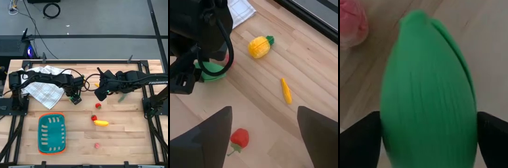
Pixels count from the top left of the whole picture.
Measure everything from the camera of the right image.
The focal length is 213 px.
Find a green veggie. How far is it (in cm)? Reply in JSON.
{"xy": [427, 105], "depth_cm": 8.7}
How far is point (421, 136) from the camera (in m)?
0.089
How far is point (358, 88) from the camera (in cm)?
12.0
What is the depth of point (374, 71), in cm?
12.0
